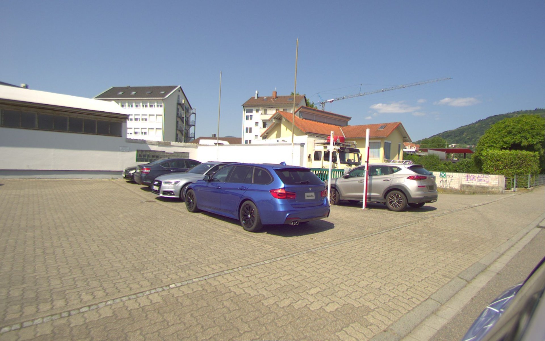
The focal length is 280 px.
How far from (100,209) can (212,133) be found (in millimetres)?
64418

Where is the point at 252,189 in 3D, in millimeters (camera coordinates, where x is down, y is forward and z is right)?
(451, 5943, -352)

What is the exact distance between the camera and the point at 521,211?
9.96 meters

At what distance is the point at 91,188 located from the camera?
1169cm

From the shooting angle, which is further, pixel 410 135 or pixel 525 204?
pixel 410 135

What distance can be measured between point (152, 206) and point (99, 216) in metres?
1.94

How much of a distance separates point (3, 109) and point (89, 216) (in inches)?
422

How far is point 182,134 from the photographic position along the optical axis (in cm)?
7430

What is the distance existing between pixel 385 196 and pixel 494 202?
617cm

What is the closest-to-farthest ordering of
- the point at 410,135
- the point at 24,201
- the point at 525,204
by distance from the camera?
the point at 24,201 < the point at 525,204 < the point at 410,135

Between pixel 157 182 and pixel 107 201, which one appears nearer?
pixel 107 201

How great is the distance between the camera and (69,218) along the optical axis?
6.45 metres

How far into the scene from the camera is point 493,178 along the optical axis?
18.2 m

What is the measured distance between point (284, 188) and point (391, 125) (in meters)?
36.8

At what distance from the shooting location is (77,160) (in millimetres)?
14801

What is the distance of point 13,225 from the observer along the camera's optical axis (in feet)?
18.5

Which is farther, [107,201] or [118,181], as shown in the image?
[118,181]

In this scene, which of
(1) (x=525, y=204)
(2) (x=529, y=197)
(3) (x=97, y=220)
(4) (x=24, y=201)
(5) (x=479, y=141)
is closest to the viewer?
(3) (x=97, y=220)

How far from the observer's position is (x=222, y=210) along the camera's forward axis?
6783 mm

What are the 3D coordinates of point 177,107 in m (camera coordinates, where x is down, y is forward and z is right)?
(-14.47, 71.22, -23.18)

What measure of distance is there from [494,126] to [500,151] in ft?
17.1

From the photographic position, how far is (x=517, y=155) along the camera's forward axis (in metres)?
20.5

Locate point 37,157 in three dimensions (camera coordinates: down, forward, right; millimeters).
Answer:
(-468, 13751, -11314)
